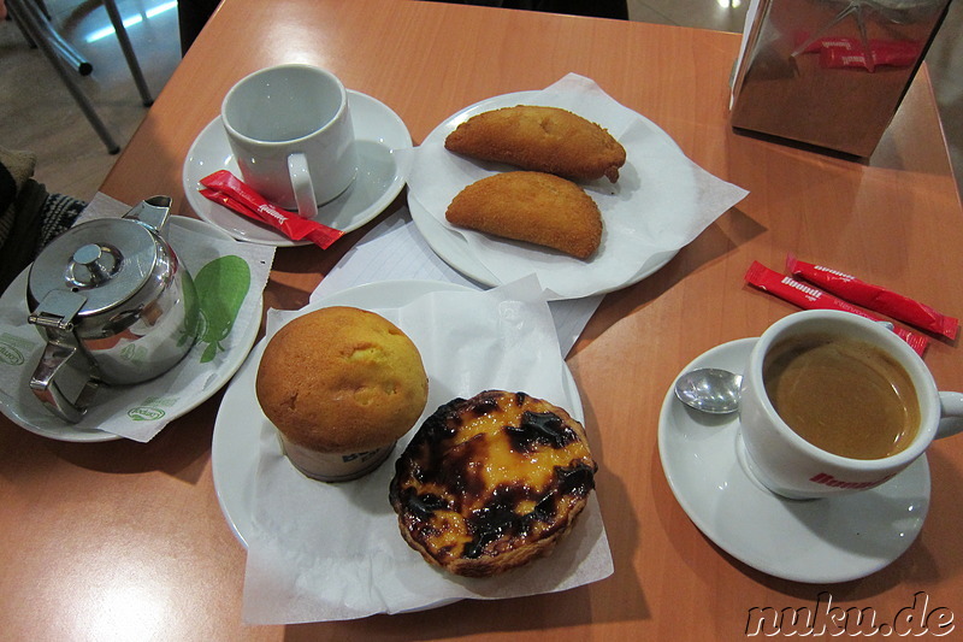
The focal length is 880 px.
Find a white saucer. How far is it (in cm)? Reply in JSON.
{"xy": [250, 414], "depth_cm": 44.4}
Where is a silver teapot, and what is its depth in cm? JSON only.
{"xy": [108, 307], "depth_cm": 42.2}
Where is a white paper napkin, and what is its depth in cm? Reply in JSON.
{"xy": [360, 517], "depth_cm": 41.3}
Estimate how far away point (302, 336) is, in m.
0.414
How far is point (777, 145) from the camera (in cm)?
59.0
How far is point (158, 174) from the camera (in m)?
0.576
